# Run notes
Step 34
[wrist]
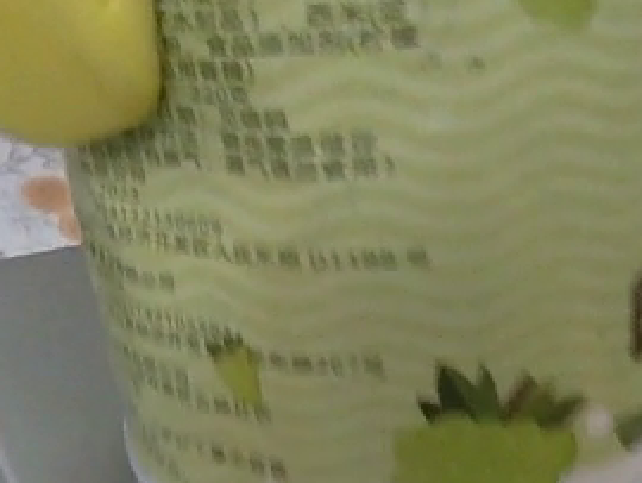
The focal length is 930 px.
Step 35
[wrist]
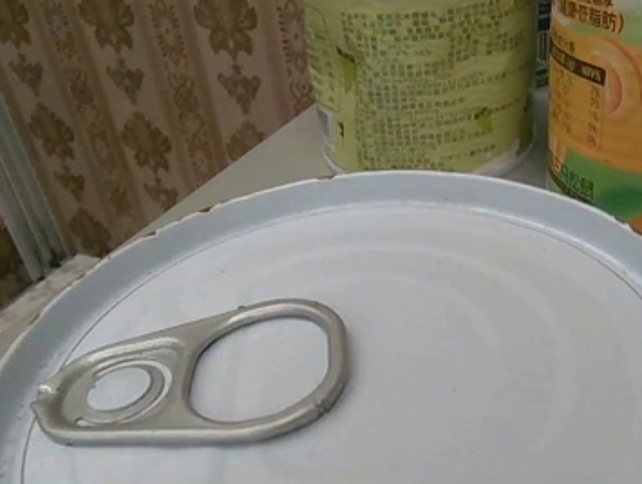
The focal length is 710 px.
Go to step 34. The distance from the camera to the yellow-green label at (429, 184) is 7.3cm.
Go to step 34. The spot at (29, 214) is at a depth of 67.3cm.
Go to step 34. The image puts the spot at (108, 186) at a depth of 8.6cm.
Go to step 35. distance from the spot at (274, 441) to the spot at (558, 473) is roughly 2.7cm
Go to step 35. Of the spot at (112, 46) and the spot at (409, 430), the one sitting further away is the spot at (112, 46).
